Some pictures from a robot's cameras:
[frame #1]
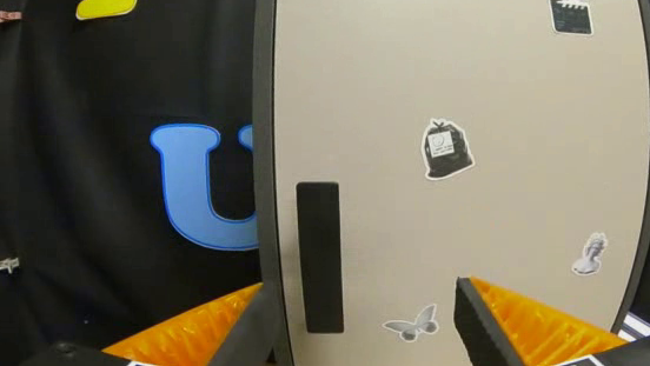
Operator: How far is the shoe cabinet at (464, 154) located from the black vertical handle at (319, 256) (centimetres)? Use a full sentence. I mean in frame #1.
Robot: The distance separating the shoe cabinet at (464, 154) and the black vertical handle at (319, 256) is roughly 14.2cm.
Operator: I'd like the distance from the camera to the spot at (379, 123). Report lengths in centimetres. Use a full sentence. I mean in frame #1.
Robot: Along the camera's viewing axis, the spot at (379, 123) is 27.5cm out.
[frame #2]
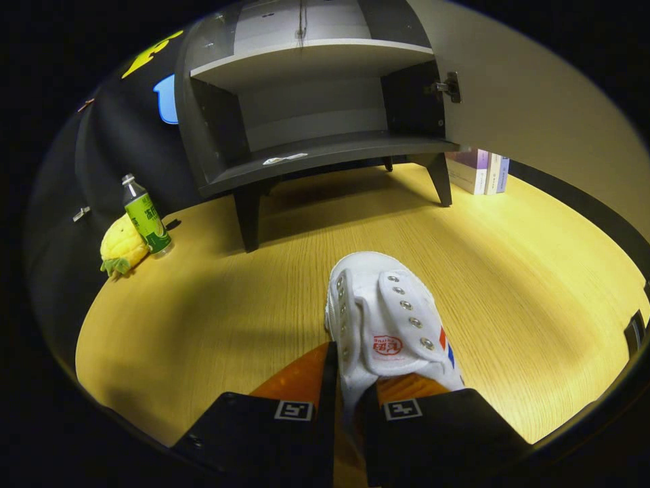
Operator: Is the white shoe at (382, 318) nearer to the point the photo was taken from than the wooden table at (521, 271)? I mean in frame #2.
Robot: yes
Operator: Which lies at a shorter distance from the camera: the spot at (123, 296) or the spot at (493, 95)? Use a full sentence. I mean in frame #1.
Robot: The nearer to the camera, of the spot at (123, 296) and the spot at (493, 95), is the spot at (493, 95).
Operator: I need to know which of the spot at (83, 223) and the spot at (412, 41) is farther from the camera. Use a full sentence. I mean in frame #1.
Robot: Between the spot at (412, 41) and the spot at (83, 223), the one that lies farther from the camera is the spot at (83, 223).
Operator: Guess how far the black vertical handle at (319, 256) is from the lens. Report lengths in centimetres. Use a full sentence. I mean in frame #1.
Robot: The range from the camera to the black vertical handle at (319, 256) is 29.3cm.
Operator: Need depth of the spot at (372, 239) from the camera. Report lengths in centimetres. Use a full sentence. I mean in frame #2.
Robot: The distance from the camera to the spot at (372, 239) is 28.8cm.
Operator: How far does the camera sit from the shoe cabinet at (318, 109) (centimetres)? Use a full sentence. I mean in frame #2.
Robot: The shoe cabinet at (318, 109) has a depth from the camera of 41.9cm.
